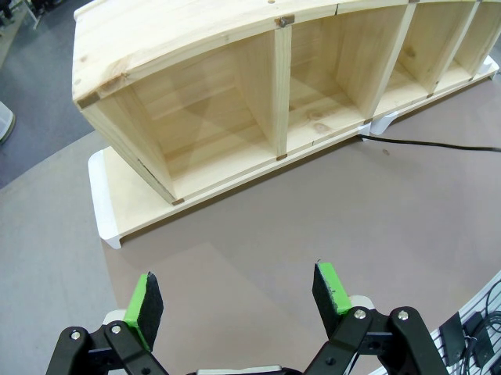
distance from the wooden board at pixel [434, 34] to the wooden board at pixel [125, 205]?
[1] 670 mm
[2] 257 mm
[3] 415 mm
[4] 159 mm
1
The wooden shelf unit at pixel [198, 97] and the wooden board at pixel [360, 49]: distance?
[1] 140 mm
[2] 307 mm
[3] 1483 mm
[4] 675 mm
2
